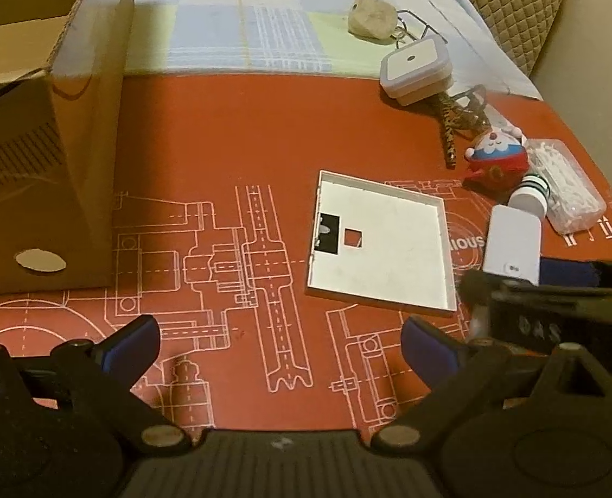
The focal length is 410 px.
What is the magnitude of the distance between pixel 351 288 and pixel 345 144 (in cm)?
12.0

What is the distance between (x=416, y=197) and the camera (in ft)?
0.873

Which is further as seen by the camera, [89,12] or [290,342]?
[290,342]

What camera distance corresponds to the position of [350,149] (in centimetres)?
28.9

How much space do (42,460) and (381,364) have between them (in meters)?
0.176

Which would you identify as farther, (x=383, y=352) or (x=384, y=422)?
(x=383, y=352)

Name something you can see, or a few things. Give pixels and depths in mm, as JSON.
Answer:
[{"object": "white square case", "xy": [417, 67], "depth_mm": 303}, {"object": "stone", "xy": [374, 18], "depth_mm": 373}, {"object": "flat white square tray", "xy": [379, 240], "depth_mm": 245}]

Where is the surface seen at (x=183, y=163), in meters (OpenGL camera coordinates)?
(-0.079, 0.054, -0.248)

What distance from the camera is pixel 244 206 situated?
0.240m

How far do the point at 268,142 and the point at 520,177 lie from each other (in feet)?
0.624

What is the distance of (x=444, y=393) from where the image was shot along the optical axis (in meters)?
0.076

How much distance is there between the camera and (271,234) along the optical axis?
232 mm

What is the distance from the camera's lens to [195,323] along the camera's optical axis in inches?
7.62

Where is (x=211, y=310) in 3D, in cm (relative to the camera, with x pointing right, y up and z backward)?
(-4.7, -3.1, -19.9)

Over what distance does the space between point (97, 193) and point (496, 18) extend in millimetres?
884

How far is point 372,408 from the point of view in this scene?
188mm

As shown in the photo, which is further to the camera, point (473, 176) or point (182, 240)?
point (473, 176)

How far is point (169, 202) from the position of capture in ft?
0.752
